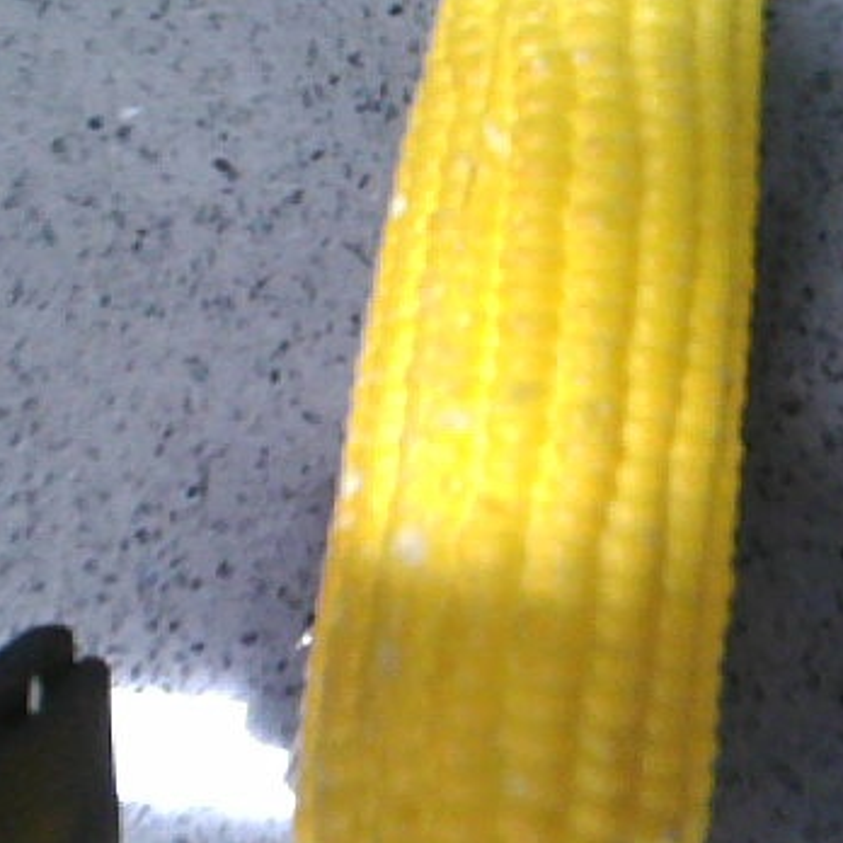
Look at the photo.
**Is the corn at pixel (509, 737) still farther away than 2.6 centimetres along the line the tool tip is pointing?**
No

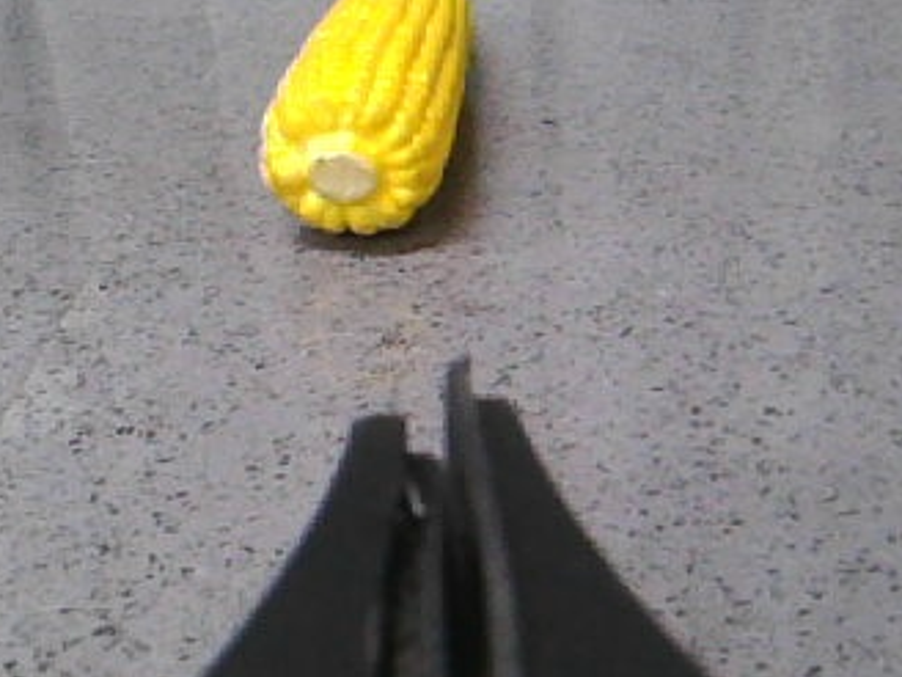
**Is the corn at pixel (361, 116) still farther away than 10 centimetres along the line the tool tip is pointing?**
Yes

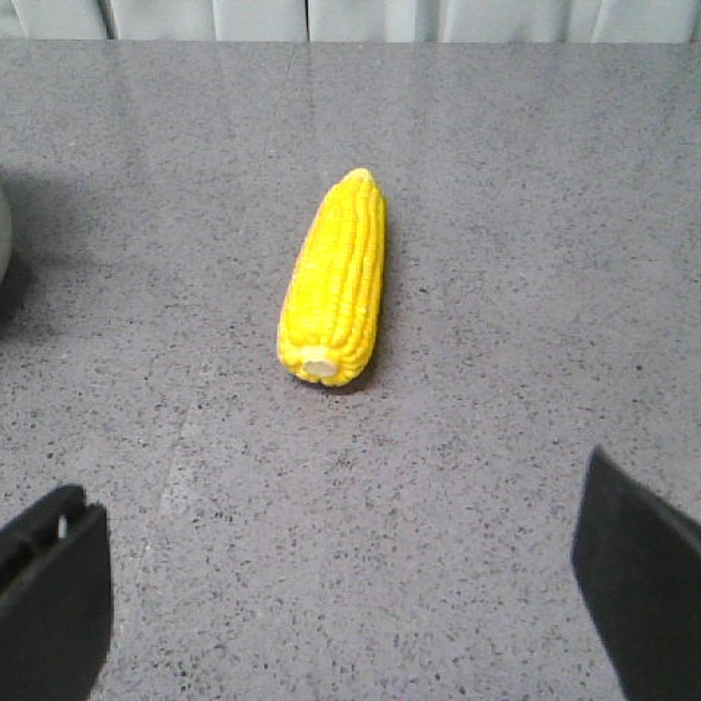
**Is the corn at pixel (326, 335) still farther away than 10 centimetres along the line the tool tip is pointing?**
Yes

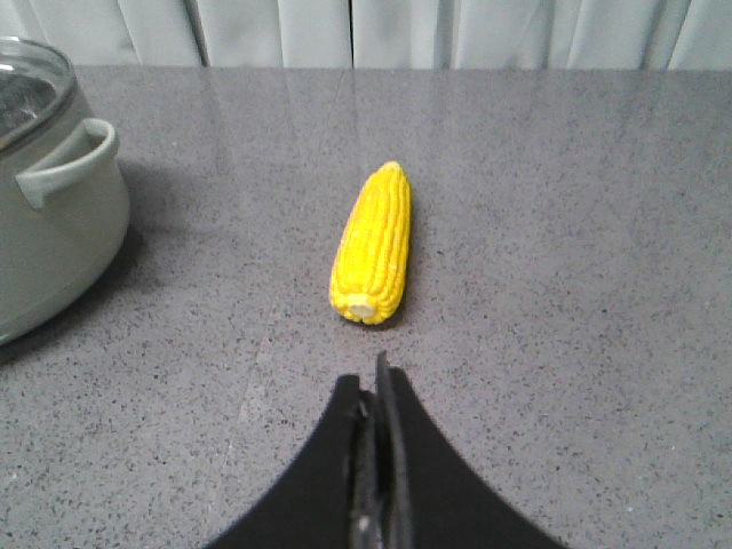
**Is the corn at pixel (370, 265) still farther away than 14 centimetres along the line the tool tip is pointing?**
Yes

